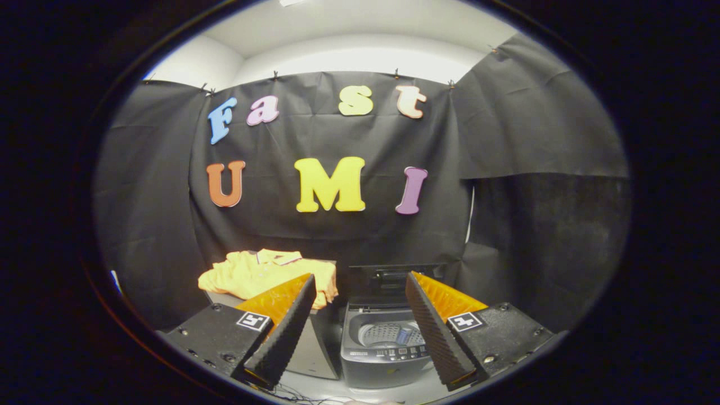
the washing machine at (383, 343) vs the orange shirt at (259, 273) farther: the washing machine
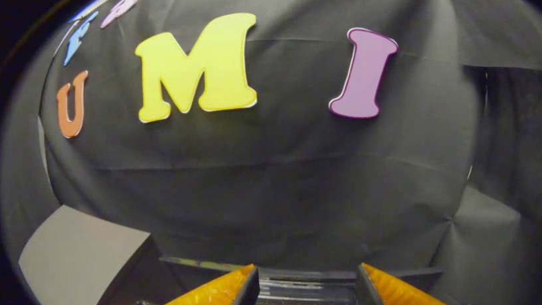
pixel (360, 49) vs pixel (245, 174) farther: pixel (245, 174)
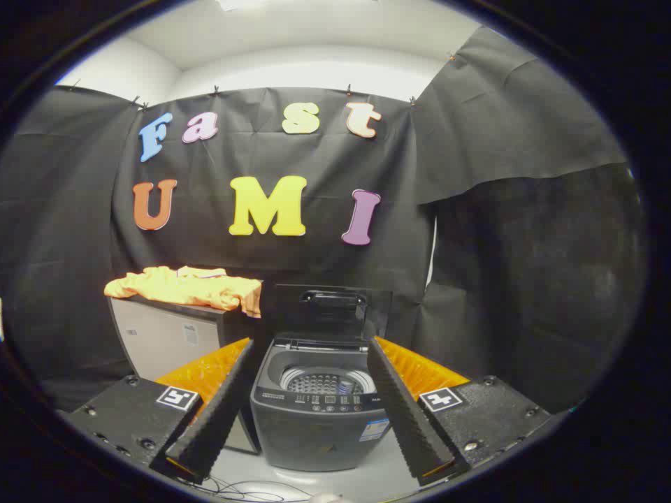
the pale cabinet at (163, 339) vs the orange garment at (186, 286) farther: the orange garment
